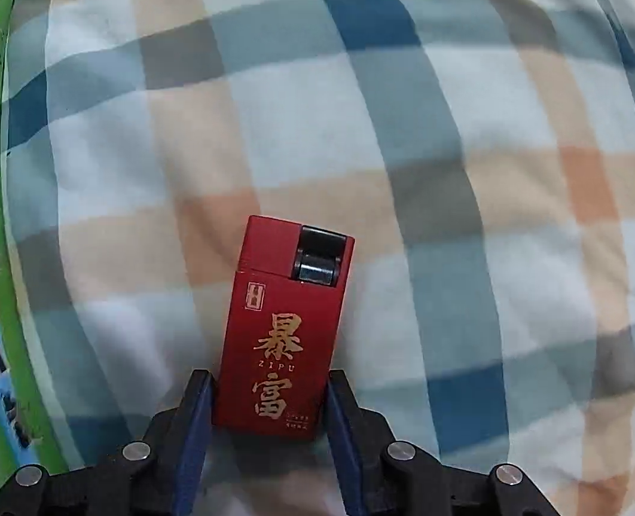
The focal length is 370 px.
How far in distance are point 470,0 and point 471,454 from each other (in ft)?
0.586

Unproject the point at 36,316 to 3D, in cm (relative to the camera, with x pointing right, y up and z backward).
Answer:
(-10.6, -2.1, -11.0)

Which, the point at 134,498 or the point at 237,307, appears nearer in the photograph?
the point at 134,498

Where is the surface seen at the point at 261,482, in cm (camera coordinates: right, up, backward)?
(-1.8, -8.1, -11.5)

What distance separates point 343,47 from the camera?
4.53 inches

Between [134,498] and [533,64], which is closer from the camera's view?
[134,498]

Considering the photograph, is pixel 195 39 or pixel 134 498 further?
pixel 195 39

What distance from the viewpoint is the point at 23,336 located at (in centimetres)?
10.5

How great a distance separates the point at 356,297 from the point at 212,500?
0.306ft

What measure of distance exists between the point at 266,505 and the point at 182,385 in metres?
0.057

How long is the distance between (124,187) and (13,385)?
8.2cm

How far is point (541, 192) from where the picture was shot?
119 millimetres

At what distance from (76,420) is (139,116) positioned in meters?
0.118

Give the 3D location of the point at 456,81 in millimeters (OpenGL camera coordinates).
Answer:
(52, 64, -117)

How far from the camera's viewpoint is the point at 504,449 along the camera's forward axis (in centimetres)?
11.8

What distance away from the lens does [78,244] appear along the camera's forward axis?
0.111 metres

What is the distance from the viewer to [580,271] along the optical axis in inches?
4.69

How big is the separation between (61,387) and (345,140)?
138 mm

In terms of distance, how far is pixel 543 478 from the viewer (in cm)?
11.8

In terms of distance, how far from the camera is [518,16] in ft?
0.383

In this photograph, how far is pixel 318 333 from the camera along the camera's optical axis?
102mm
